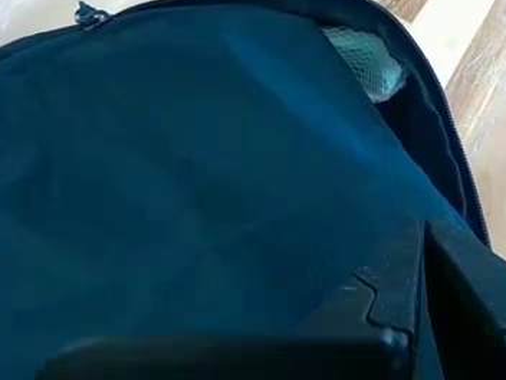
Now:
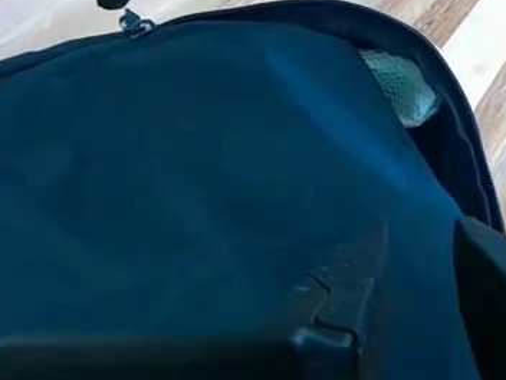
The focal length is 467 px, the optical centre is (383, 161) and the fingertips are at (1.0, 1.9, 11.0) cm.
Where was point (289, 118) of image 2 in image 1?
[252, 98]
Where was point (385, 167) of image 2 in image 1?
[352, 141]
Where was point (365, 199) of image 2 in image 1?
[333, 174]
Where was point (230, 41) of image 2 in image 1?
[190, 27]
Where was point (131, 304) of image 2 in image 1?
[106, 295]
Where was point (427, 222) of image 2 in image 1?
[399, 196]
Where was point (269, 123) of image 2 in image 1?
[232, 104]
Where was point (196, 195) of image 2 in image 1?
[163, 181]
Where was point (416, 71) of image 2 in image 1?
[381, 45]
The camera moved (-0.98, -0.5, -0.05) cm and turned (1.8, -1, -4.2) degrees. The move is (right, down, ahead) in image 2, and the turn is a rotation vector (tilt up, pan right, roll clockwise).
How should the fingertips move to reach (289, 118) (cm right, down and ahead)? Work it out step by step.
In image 1: (252, 98)
Lens distortion: small
Corrected for the turn = (252, 98) rotated by (-1.8, 1, 4.2) degrees = (266, 104)
Shift in x = 266 - 289 = -23 px
Pixels from centre = 266 - 383 = -117 px
Depth = (focal length · move right - pixels from centre · move ahead) / shift = (467 · (-0.98) - (-117) · (-0.05)) / (-23) = (-457.66 - 5.85) / (-23) = -463.51 / (-23) = 20.2 cm
Right of the camera = (x - centre x) · depth / focal length = (289 - 383) · 20.2 / 467 = -4.1 cm
Down from the camera = (y - centre y) · depth / focal length = (118 - 161) · 20.2 / 467 = -1.9 cm
From the fingertips = (right, down, depth) - fingertips = (-4.1, -1.9, 20.2) - (1.0, 1.9, 11.0) = (-5.1, -3.8, 9.2) cm
Between the fingers? no
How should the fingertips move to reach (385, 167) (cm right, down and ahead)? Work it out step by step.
In image 1: (352, 141)
Lens distortion: small
Corrected for the turn = (352, 141) rotated by (-1.8, 1, 4.2) degrees = (361, 154)
Shift in x = 361 - 385 = -24 px
Pixels from centre = 361 - 383 = -22 px
Depth = (focal length · move right - pixels from centre · move ahead) / shift = (467 · (-0.98) - (-22) · (-0.05)) / (-24) = (-457.66 - 1.1) / (-24) = -458.76 / (-24) = 19.1 cm
Right of the camera = (x - centre x) · depth / focal length = (385 - 383) · 19.1 / 467 = 0.1 cm
Down from the camera = (y - centre y) · depth / focal length = (167 - 161) · 19.1 / 467 = 0.2 cm
From the fingertips = (right, down, depth) - fingertips = (0.1, 0.2, 19.1) - (1.0, 1.9, 11.0) = (-0.9, -1.7, 8.1) cm
Between the fingers? no
